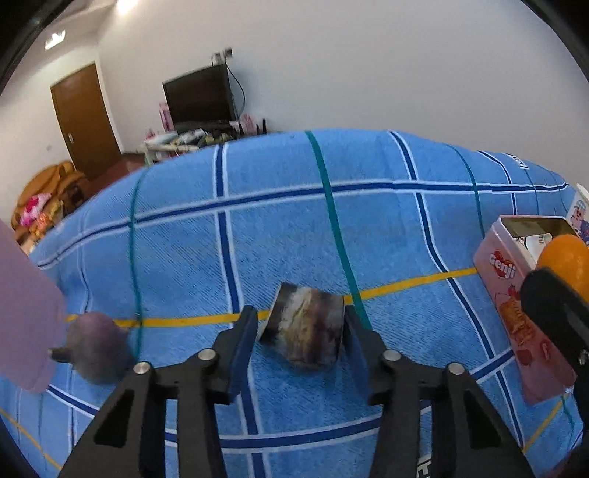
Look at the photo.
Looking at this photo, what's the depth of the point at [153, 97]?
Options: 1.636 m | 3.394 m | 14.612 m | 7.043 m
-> 1.636 m
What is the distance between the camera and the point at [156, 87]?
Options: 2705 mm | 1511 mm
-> 1511 mm
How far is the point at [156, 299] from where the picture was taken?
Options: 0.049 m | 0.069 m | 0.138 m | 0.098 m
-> 0.138 m
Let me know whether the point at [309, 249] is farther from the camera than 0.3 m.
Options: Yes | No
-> No
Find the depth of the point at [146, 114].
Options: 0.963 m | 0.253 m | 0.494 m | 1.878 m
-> 1.878 m
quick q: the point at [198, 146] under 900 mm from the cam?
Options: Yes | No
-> No
